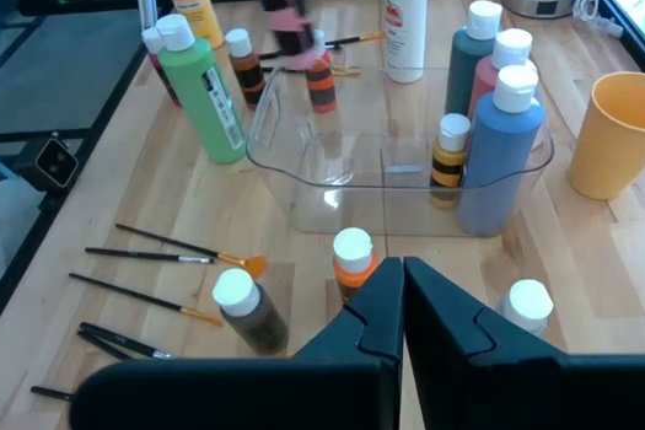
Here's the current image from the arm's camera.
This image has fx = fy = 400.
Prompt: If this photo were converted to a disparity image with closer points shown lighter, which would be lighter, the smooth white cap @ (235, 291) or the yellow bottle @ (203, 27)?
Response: The smooth white cap

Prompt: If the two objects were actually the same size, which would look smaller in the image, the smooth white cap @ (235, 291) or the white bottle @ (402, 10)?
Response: The white bottle

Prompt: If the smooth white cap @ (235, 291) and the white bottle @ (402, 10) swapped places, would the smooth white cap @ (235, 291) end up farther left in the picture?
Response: No

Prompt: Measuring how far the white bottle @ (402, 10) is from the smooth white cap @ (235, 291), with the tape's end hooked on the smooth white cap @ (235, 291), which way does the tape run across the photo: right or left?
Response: Right

